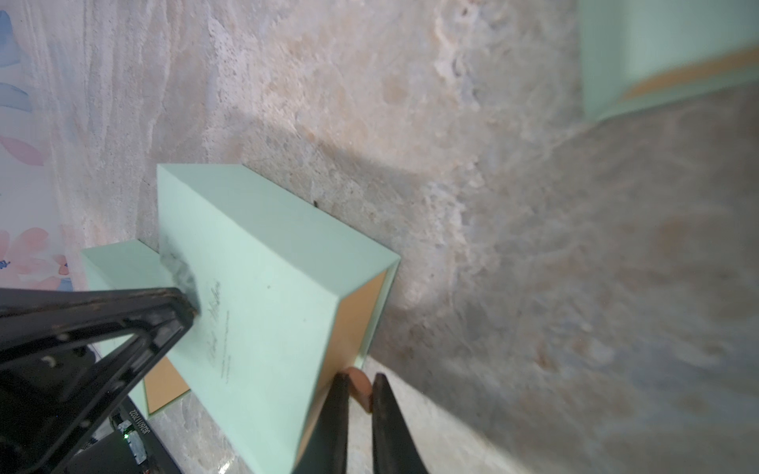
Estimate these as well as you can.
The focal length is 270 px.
Input: sideways and vertical correction to aim the gripper at the mint jewelry box located at x=255, y=295?
(1) left: 3.5cm, then down: 3.5cm
(2) right: 3.5cm, then up: 3.5cm
(3) left: 3.5cm, then up: 3.5cm
(4) right: 3.5cm, then down: 3.5cm
Output: (3)
